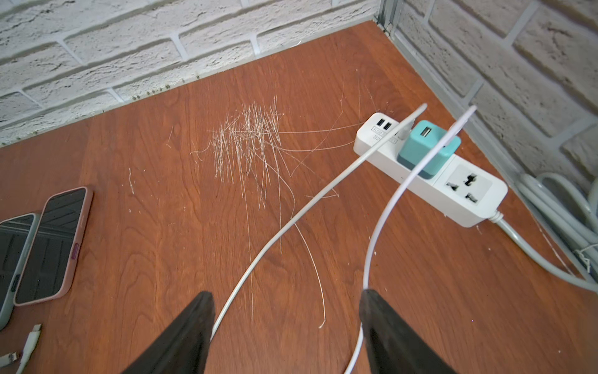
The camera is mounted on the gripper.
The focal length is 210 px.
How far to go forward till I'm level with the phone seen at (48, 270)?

5.6 inches.

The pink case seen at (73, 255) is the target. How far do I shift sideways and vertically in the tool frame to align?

12.1 inches to the left; 5.0 inches down.

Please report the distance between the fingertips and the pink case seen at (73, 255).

14.5 inches.

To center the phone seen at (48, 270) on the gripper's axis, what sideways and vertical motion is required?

13.2 inches to the left; 5.6 inches down.

